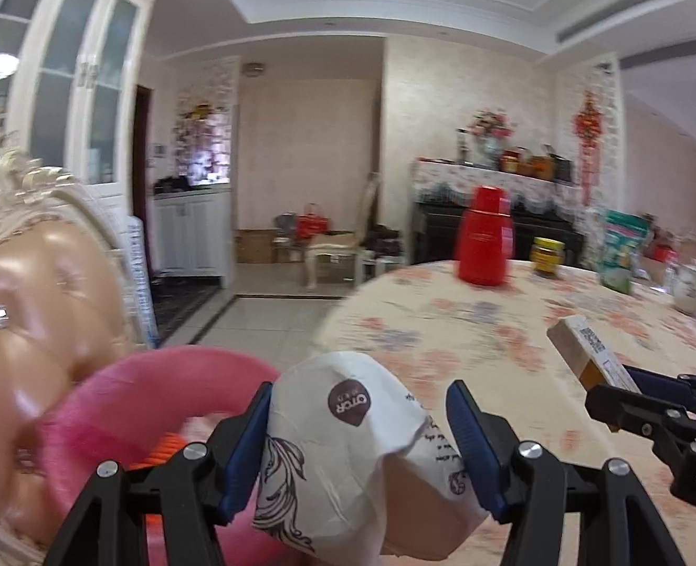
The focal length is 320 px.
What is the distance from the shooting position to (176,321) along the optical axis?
2.244m

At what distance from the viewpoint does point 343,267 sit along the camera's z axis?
3296 millimetres

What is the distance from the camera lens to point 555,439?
9.43 inches

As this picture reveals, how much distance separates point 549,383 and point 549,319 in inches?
9.69

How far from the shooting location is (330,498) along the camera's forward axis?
73 millimetres

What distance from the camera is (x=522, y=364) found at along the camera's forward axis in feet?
1.243

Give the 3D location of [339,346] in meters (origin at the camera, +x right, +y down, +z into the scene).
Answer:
(-0.012, 0.085, 0.431)

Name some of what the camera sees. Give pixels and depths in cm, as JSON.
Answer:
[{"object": "crumpled white paper bag", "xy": [349, 460], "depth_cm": 8.0}, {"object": "pink bin", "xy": [155, 381], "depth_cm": 30.1}, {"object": "carton", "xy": [588, 350], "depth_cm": 13.0}]

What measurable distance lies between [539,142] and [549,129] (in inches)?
8.37

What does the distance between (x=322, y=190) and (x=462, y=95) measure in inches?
83.35

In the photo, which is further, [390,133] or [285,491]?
[390,133]

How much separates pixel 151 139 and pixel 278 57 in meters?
1.578

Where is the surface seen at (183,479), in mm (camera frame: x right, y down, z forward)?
(-40, 45, 59)

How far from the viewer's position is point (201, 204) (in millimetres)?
2866

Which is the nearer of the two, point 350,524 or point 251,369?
point 350,524

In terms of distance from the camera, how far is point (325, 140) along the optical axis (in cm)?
382.1

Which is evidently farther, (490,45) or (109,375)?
(490,45)

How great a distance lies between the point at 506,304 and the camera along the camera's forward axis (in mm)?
601
